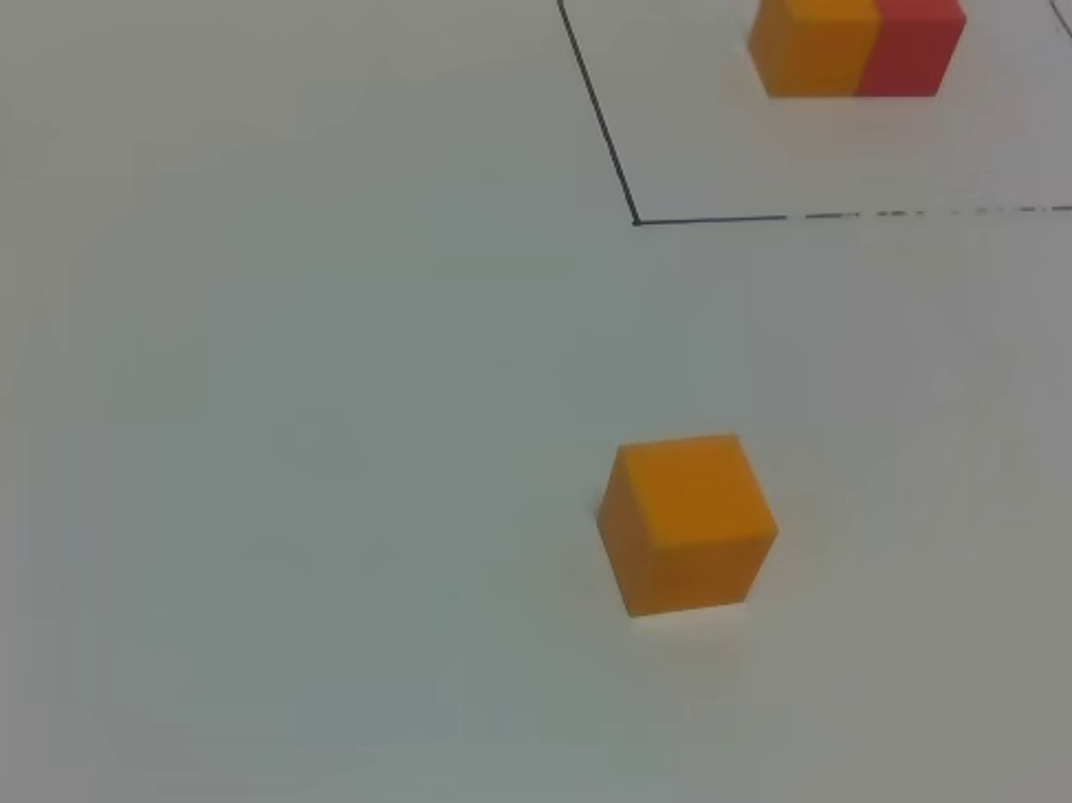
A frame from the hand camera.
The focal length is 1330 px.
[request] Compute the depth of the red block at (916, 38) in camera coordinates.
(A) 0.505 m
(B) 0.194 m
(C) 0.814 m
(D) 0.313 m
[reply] A
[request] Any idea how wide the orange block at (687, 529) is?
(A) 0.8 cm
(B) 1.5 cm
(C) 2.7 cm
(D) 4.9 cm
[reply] D
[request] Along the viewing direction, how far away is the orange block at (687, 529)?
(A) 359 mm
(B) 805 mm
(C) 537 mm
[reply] A
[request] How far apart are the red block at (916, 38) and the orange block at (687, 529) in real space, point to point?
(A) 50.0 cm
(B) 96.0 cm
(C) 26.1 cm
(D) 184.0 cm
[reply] C
